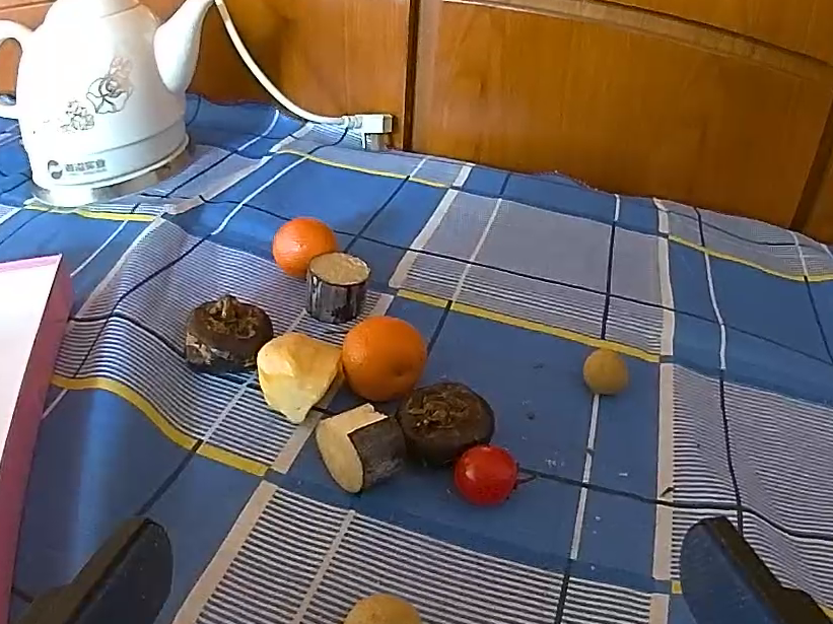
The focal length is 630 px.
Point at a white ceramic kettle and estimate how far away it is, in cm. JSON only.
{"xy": [98, 94], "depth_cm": 40.4}
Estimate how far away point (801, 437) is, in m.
0.306
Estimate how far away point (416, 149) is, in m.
0.584
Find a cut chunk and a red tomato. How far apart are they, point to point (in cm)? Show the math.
Cut chunk: pixel (359, 446), depth ≈ 24.6 cm
Red tomato: pixel (486, 472), depth ≈ 25.5 cm
Offset across the image ≈ 5.3 cm
Depth offset = 25.5 − 24.6 = 0.9 cm
Distance = √(offset across the image² + depth offset²) = √(5.3² + 0.9²) = 5.4 cm
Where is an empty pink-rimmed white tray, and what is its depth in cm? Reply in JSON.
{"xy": [27, 399], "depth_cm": 25.2}
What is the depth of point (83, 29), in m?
0.389
